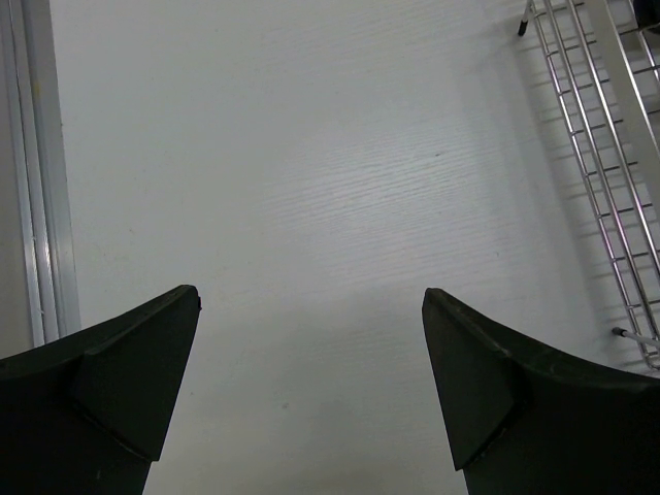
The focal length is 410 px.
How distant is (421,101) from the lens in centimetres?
31.5

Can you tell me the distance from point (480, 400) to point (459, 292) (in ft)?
0.678

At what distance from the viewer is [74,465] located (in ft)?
0.261

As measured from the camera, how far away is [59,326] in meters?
0.331

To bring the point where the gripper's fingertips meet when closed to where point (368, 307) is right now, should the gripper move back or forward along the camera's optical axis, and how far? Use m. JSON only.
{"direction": "forward", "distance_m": 0.148}

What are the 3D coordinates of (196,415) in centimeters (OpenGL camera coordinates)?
(-9.5, -12.3, -30.3)

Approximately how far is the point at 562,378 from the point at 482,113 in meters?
0.285

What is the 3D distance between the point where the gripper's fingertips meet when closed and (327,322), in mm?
155

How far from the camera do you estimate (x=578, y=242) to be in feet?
0.939

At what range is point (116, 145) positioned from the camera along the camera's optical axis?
34.3 cm

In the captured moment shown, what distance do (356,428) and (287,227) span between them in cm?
15.6

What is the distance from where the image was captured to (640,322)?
27.3 cm

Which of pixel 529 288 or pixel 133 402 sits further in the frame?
pixel 529 288

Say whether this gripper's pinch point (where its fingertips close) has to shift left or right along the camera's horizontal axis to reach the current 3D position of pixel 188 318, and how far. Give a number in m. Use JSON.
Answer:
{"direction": "left", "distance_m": 0.042}

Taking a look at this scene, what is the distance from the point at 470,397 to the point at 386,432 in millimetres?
205

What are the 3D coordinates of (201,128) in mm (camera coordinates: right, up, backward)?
(-100, 102, -335)

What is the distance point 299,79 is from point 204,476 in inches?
12.43

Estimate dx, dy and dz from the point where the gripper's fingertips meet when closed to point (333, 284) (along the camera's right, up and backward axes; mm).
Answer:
(14, -8, -154)

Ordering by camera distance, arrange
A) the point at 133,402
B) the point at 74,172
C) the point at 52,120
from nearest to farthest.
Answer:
the point at 133,402
the point at 74,172
the point at 52,120

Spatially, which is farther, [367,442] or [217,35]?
[217,35]

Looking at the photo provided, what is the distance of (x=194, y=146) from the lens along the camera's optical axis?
334mm

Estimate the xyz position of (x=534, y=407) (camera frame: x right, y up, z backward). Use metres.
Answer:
(0.037, -0.027, -0.070)

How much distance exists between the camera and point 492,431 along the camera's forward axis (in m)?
0.088

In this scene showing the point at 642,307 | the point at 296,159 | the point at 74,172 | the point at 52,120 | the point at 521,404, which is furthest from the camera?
the point at 52,120

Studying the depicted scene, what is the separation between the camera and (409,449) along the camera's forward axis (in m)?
0.281

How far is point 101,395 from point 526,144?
313mm

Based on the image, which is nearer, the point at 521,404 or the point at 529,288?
the point at 521,404
